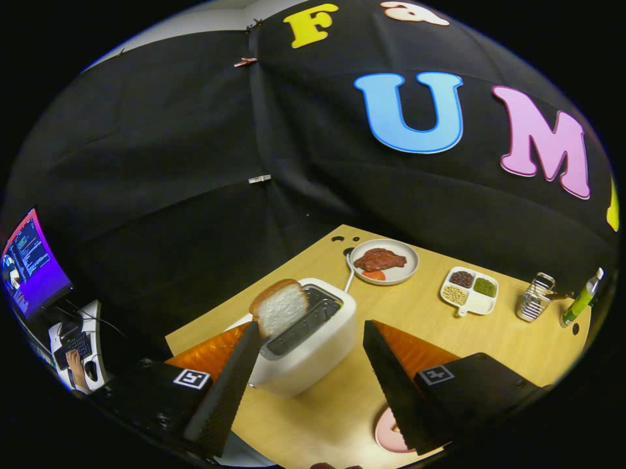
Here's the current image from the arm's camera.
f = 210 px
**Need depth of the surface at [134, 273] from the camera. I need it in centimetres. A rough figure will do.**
About 59cm

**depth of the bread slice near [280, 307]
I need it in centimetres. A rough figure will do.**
About 26cm

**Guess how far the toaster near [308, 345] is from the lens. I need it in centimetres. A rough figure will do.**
About 24cm

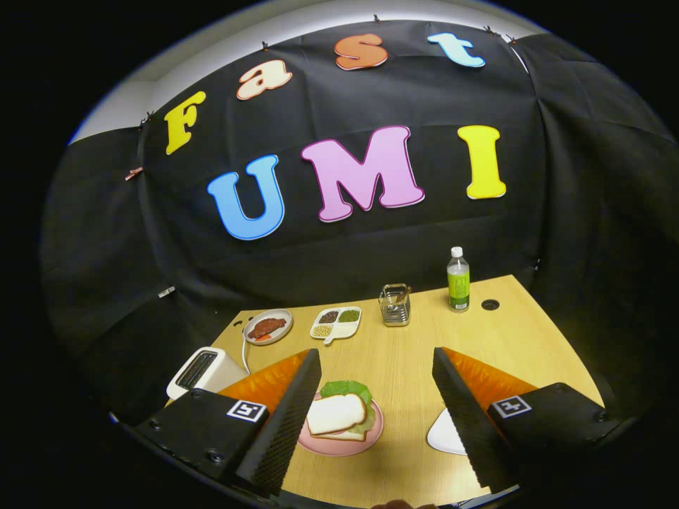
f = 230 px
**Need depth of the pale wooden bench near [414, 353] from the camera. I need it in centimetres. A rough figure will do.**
About 49cm

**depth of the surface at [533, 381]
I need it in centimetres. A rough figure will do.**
About 26cm

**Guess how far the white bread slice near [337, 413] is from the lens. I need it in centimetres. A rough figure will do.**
About 35cm

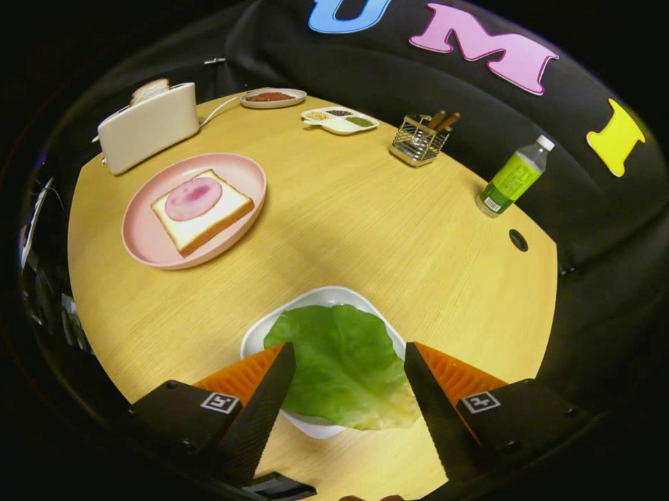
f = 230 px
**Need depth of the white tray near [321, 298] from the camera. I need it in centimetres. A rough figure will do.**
About 22cm

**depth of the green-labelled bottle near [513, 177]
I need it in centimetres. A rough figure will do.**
About 27cm

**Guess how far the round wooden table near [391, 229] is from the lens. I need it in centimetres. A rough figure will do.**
About 30cm

